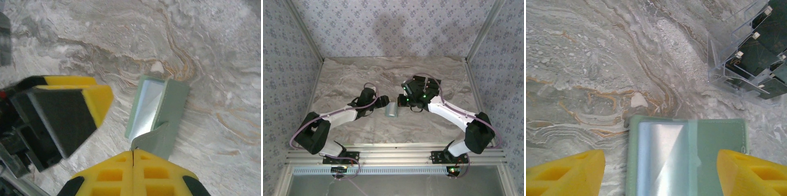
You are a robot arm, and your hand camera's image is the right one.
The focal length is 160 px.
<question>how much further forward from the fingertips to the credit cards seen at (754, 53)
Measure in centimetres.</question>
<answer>18.7 cm.</answer>
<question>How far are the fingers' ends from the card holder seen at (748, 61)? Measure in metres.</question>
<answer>0.236 m.</answer>
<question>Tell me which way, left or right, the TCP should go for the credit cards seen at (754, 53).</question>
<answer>Right.</answer>
